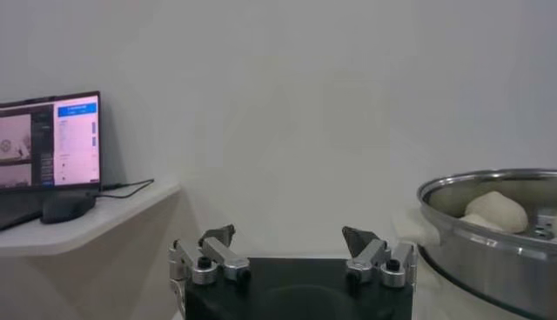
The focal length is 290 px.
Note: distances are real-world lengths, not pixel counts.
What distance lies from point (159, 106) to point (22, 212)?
356 millimetres

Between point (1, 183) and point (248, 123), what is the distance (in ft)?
2.297

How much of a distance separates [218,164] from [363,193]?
1.188ft

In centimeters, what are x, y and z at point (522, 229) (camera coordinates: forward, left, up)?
(38.5, -33.0, -9.2)

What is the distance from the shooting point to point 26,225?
50.6cm

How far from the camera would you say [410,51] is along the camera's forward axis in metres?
0.613

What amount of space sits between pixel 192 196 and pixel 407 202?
0.530m

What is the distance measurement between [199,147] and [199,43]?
0.823 ft

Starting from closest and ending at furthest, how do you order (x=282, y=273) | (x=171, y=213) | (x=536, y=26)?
(x=282, y=273) → (x=536, y=26) → (x=171, y=213)

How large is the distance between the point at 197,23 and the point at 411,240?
2.134 ft

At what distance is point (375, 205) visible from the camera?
0.671 metres

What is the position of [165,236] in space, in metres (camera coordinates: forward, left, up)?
(0.779, 0.312, -0.207)

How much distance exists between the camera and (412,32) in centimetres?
60.8

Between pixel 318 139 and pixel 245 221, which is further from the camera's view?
pixel 245 221

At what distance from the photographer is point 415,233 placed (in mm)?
342

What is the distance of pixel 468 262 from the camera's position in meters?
0.290

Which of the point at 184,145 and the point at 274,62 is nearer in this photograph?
the point at 274,62

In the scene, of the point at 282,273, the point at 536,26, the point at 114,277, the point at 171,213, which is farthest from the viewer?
the point at 114,277

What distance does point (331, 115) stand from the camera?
660 mm

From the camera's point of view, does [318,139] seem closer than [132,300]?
Yes

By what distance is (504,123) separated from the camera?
600mm

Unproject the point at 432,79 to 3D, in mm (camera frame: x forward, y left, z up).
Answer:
(613, -330, 176)

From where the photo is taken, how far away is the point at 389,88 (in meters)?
0.631
